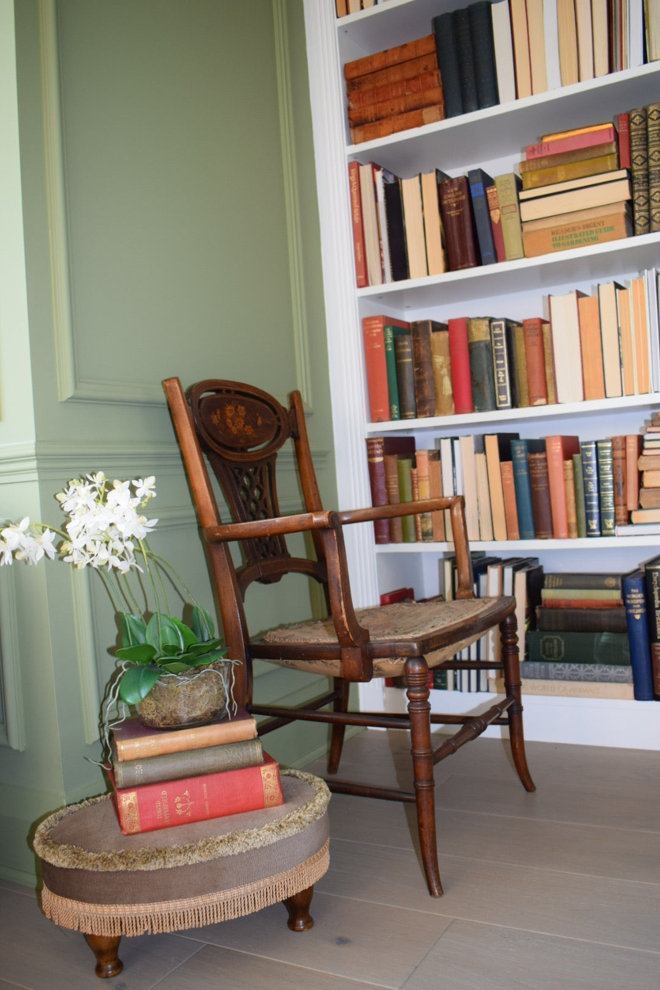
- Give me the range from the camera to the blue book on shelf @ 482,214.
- about 7.6 ft
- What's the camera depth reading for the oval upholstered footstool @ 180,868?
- about 5.1 ft
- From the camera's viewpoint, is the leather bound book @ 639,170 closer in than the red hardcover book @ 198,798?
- no
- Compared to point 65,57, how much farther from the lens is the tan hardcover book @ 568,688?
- about 1.4 ft
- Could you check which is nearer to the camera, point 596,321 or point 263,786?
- point 263,786
